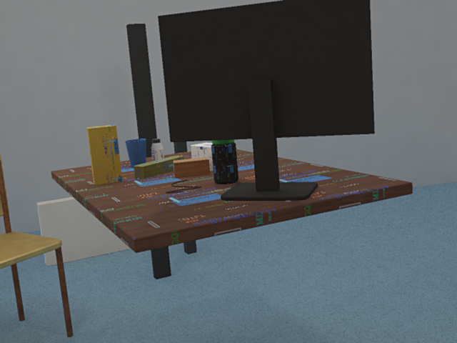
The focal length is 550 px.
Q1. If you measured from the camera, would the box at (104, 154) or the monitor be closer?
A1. the monitor

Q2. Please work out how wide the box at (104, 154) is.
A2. ~0.09m

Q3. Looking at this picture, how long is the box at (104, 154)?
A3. ~0.18m

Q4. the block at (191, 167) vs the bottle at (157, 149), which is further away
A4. the bottle

